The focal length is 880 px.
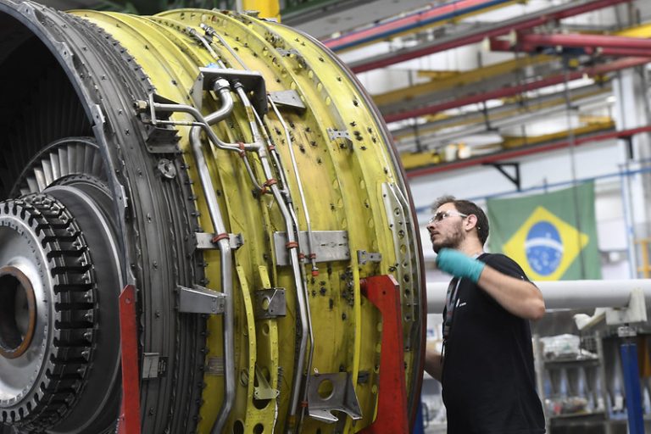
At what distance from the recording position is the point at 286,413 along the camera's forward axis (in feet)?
9.57

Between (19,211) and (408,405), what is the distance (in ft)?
5.00

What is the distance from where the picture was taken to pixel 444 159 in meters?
19.0

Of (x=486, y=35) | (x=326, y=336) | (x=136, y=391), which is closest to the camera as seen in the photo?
(x=136, y=391)

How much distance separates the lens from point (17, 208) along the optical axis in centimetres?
291

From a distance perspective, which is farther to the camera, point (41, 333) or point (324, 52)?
point (324, 52)

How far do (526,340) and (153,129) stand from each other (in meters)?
1.62

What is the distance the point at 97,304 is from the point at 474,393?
1.39m

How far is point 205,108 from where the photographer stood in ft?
9.80

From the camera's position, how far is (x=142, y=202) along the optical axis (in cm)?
268

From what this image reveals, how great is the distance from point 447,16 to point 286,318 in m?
7.92

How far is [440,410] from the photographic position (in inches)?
362

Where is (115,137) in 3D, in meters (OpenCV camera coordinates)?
(-0.64, -0.24, 2.70)

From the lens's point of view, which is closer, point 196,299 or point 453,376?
point 196,299

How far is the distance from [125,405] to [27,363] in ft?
1.95

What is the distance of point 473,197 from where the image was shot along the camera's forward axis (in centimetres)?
1922

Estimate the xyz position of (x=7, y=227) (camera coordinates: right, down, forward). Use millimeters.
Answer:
(-1064, 35, 2957)

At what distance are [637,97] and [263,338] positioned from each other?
42.3 ft

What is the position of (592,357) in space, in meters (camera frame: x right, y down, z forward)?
(2.31, 1.21, 7.65)

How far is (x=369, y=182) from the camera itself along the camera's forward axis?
3.13 m

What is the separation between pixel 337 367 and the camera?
301cm

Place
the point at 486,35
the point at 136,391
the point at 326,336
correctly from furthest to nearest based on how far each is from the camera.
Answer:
the point at 486,35 > the point at 326,336 > the point at 136,391

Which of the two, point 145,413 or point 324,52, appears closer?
point 145,413
